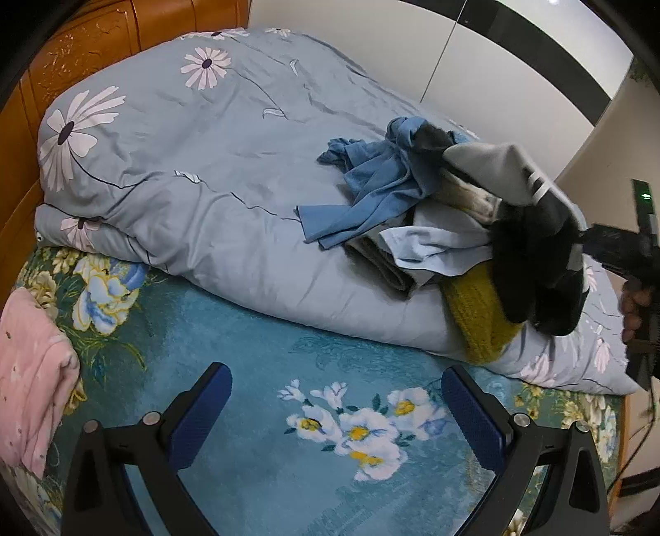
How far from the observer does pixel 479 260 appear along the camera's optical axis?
0.901ft

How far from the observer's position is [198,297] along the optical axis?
12.41 inches

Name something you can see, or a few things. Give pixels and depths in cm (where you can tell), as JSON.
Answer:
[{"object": "wooden headboard", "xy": [62, 62]}, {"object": "grey-blue daisy duvet", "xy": [198, 157], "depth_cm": 33.2}, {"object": "blue garment", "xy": [371, 186], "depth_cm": 34.5}, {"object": "teal floral sheet", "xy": [256, 342], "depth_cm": 31.6}, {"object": "mustard knit", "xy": [479, 322]}, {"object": "pink garment", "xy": [29, 371]}]

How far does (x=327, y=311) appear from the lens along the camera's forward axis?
315 mm

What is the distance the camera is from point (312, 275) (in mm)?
319

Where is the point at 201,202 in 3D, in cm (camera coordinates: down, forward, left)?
(-11.4, 29.9, 17.9)

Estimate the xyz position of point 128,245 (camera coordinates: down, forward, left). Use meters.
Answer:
(-0.052, 0.246, 0.262)

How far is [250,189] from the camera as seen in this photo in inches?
13.81

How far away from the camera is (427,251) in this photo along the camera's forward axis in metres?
0.265

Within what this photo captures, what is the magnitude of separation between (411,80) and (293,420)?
1.375 metres

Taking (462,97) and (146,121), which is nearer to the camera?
(146,121)

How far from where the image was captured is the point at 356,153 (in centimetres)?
37.9

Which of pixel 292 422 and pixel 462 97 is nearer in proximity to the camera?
pixel 292 422

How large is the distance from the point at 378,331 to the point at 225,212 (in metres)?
0.259

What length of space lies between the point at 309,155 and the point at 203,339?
365mm

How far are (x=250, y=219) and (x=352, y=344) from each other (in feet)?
0.739

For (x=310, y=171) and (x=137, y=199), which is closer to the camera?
(x=137, y=199)

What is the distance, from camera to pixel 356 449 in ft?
0.935
